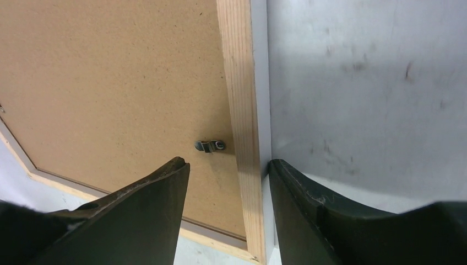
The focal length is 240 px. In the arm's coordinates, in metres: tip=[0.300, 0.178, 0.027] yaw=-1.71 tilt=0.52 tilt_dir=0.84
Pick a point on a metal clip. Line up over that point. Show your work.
Metal clip: pixel (210, 146)
Going straight down, the gripper lands at: (233, 152)
Error right in the image: about -0.016 m
Error up in the image: about 0.002 m
Image right, in the arm's axes = (cos(yaw), sin(yaw)) = (cos(-1.71), sin(-1.71)) = (-0.139, -0.990)
Image up, in the arm's axes = (-sin(yaw), cos(yaw)) = (0.990, -0.139)
Move = error right * image right + error up * image up = -0.016 * (-0.139, -0.990) + 0.002 * (0.990, -0.139) = (0.004, 0.016) m
Target = tip + move = (0.300, 0.178) + (0.004, 0.016) = (0.304, 0.194) m
Length of the move = sqrt(0.004^2 + 0.016^2) = 0.016 m
Lined up already (within 0.02 m)? 0.016 < 0.02, so yes
